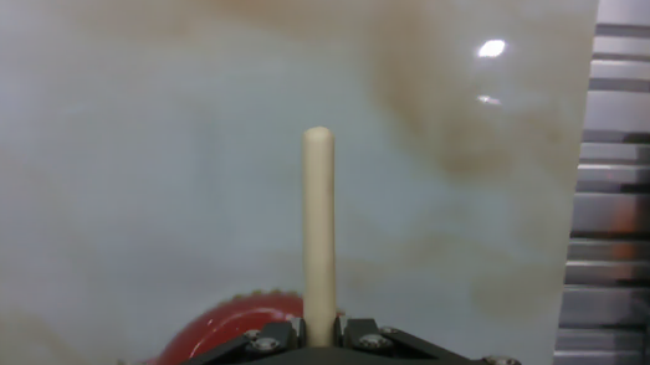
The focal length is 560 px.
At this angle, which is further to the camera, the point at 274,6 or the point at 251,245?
the point at 251,245

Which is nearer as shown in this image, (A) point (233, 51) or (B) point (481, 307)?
(A) point (233, 51)

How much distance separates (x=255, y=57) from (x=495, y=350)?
0.986ft

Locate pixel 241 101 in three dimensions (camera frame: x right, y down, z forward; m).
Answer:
(-0.060, -0.058, 0.402)

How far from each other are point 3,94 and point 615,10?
440 millimetres

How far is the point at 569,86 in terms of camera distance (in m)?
0.42

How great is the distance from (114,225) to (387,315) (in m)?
0.22

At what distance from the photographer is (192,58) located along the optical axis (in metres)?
0.39

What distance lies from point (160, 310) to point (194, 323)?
0.03m

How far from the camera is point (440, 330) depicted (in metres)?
0.45

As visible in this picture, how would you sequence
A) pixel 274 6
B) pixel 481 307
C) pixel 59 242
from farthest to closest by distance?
pixel 481 307 → pixel 59 242 → pixel 274 6

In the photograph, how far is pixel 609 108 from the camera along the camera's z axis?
1.393ft

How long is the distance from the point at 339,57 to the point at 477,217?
0.16 metres

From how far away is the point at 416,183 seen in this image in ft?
1.39

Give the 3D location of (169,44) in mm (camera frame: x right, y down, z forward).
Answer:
(-108, -96, 390)

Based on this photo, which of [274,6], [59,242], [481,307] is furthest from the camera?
[481,307]

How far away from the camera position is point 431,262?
43.9 centimetres

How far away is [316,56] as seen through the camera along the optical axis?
39.8 cm

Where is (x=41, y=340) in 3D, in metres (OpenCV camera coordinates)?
(-0.215, 0.120, 0.433)

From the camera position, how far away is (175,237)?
0.42 metres

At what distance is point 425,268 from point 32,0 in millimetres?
340

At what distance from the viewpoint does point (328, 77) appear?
40.2cm

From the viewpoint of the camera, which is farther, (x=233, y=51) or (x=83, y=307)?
(x=83, y=307)
